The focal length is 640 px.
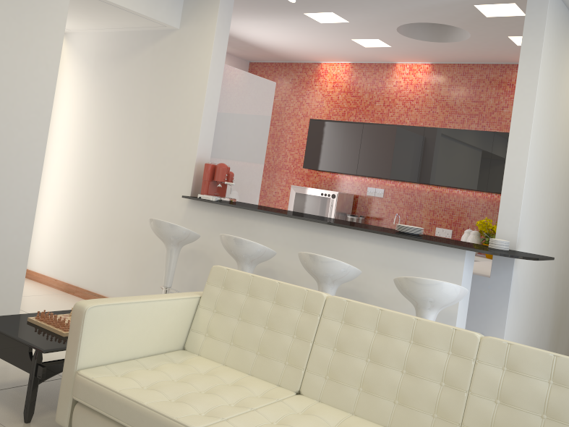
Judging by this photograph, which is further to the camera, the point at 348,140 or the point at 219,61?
the point at 348,140

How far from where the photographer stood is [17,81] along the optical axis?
15.8 feet

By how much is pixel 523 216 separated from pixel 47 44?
3.91 m

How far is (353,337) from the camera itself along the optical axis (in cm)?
313

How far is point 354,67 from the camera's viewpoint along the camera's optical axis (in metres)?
8.43

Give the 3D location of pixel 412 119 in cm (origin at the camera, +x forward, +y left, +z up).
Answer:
(793, -159, 117)

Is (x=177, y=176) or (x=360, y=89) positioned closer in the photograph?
(x=177, y=176)

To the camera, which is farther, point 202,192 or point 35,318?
point 202,192

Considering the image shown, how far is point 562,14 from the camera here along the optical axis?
5.00 m

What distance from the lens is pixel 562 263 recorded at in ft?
19.8

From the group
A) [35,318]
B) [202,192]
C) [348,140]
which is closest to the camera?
[35,318]

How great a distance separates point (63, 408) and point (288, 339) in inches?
44.3

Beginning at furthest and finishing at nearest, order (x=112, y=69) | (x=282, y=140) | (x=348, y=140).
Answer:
(x=282, y=140) → (x=348, y=140) → (x=112, y=69)

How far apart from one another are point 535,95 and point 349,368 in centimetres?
274

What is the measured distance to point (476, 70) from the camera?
7.48 metres

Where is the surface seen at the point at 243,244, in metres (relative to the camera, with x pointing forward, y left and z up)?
(4.70, 0.30, -0.22)

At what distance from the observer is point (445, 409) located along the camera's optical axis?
281 centimetres

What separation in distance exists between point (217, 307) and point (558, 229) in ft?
11.6

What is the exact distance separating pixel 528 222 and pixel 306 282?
1.75 meters

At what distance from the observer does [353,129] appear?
7.99 metres

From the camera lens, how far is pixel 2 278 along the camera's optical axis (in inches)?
197

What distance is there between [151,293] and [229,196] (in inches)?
48.7

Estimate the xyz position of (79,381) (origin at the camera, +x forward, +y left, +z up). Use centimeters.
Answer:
(300, 94, -77)
